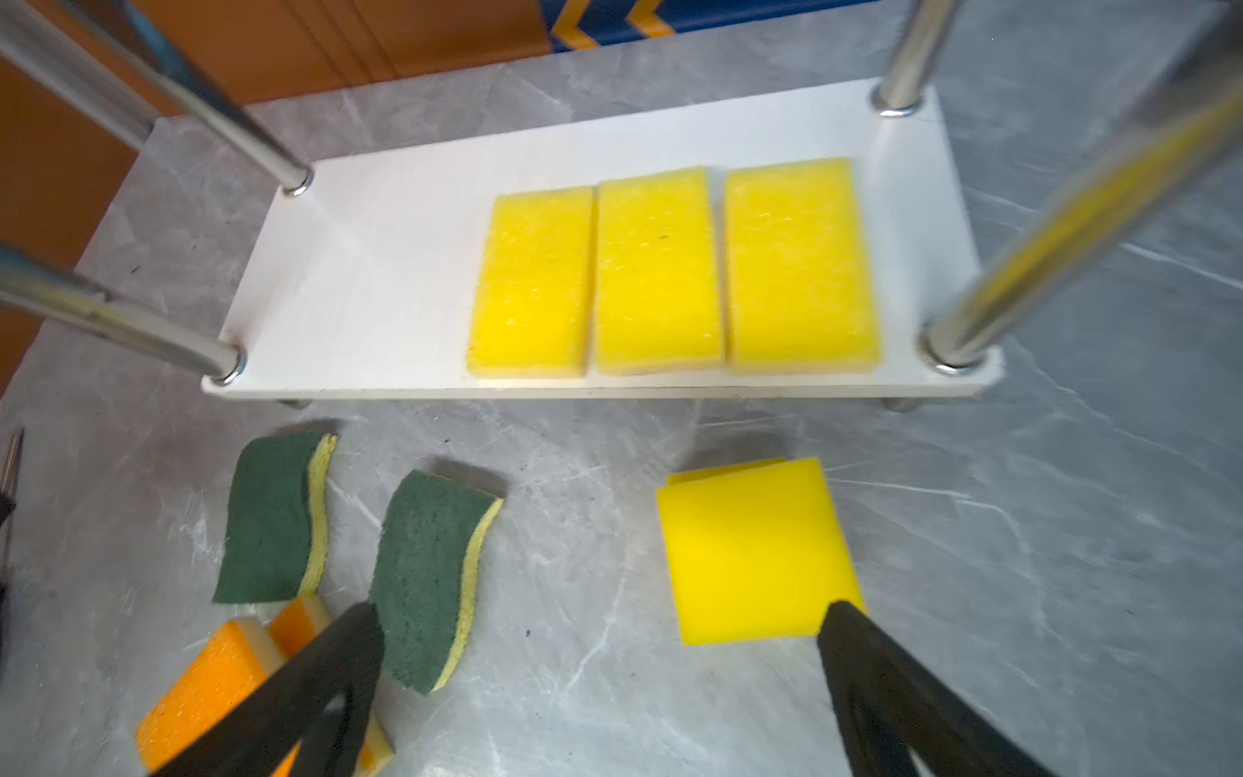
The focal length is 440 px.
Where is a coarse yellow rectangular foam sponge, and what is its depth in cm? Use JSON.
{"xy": [533, 298], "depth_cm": 25.5}
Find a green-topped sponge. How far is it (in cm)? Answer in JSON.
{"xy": [278, 516], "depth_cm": 31.2}
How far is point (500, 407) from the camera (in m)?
0.332
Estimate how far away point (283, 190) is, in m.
0.376
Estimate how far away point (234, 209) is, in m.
0.493
